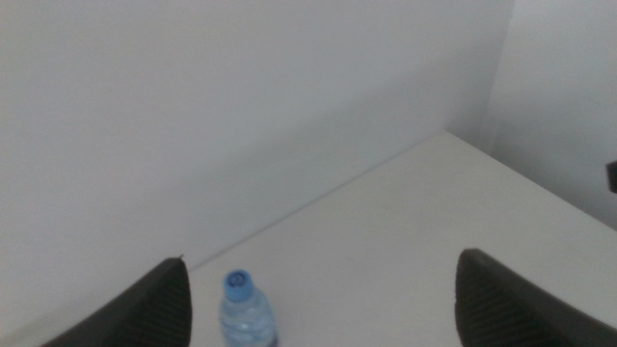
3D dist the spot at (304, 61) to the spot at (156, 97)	21 centimetres.
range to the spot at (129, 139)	51 centimetres.
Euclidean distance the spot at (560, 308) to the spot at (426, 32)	71 centimetres.
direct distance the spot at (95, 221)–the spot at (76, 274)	9 centimetres.
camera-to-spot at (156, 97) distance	50 centimetres.
